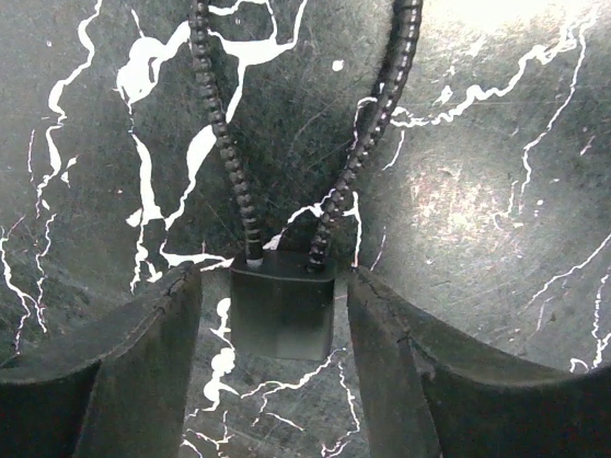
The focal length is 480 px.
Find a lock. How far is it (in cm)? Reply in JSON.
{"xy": [279, 294], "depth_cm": 14.6}
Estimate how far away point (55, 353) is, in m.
0.080
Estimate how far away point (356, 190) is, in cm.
14.9
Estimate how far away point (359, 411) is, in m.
0.188
